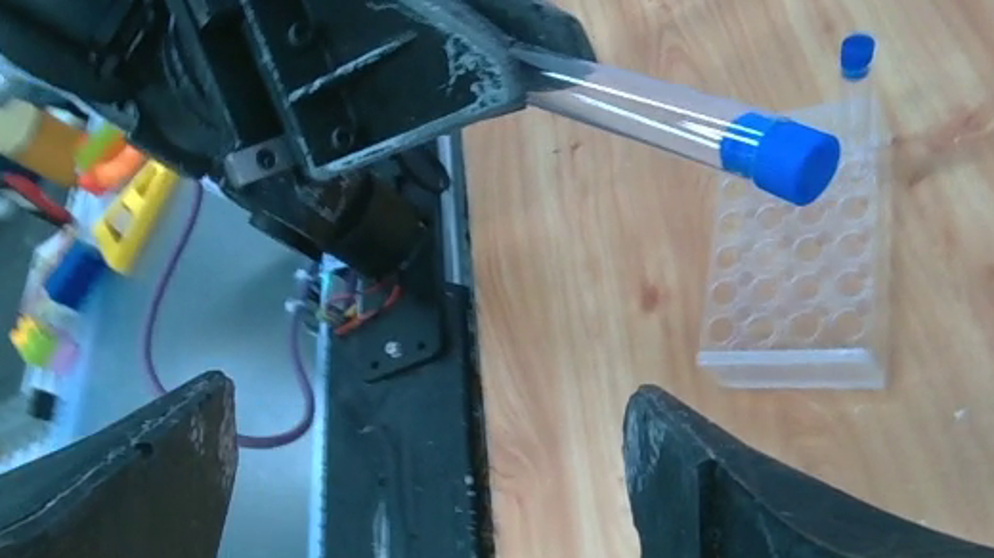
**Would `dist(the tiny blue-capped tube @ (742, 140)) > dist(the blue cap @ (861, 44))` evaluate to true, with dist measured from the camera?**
no

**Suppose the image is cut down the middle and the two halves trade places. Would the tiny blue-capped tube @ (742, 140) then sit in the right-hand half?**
no

